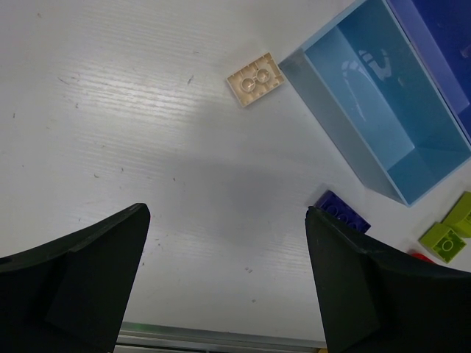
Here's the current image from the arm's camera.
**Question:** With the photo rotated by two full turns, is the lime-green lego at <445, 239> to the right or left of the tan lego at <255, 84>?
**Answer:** right

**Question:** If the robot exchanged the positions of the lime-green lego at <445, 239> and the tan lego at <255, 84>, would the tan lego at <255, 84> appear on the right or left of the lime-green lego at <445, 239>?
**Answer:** right

